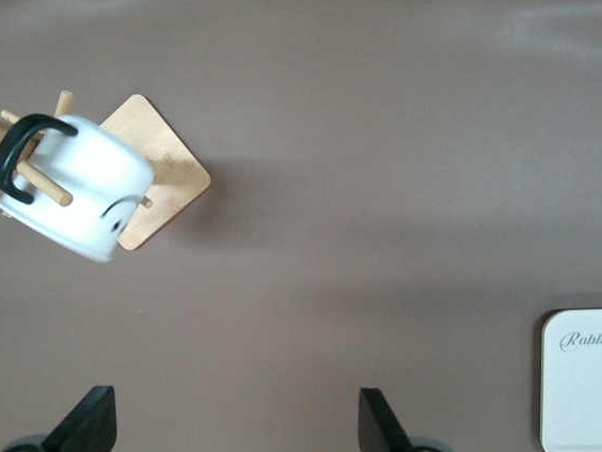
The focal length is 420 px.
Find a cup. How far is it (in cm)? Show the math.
Pixel: (107, 176)
Edge pixels: (39, 232), (96, 125)
Size in the image = sqrt((96 - 39)**2 + (232 - 125)**2) = 121 px
Physical size ~ 8.7 cm
Depth = focal length * physical size / size in the image = 420 * 8.7 / 121 = 30.2 cm
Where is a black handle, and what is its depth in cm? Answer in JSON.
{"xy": [15, 141], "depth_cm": 26.6}
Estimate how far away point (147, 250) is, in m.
0.595
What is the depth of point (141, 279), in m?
0.600
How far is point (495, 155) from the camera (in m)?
0.552
